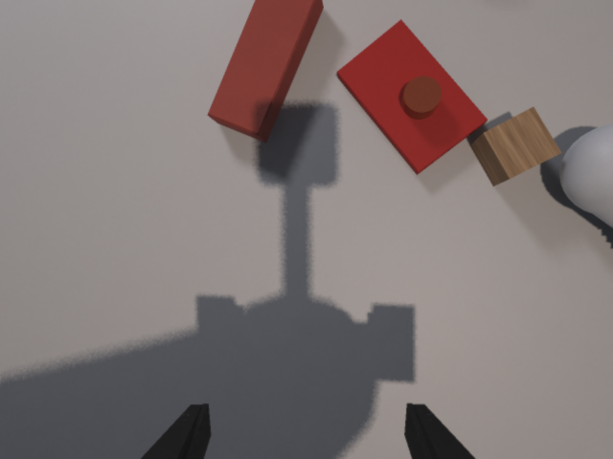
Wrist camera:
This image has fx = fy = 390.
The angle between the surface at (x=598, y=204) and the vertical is 20 degrees.
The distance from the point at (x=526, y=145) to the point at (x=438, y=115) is 49 mm.
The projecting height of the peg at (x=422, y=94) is 12 mm.
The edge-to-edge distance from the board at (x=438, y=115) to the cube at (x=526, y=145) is 5 mm.
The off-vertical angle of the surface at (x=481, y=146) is 0 degrees.
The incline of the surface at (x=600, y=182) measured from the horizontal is 48 degrees.
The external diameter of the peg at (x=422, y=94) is 20 mm.
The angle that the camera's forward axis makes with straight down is 10 degrees.
